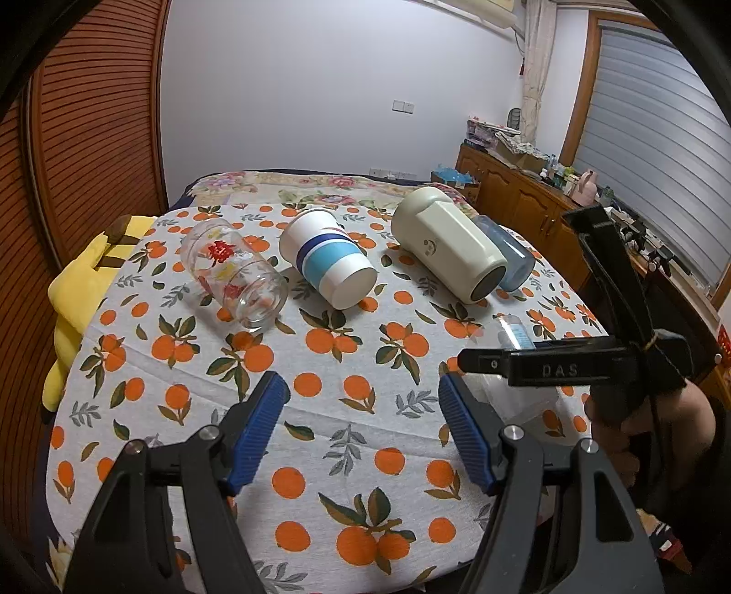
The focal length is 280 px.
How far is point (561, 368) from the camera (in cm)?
12.2
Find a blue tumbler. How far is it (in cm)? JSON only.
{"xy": [521, 261], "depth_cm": 30.7}
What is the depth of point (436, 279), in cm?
33.3
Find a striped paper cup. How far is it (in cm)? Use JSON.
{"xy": [313, 244], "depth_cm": 24.2}
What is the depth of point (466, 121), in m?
1.903
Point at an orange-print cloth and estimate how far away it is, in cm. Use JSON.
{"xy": [361, 498], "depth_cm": 14.4}
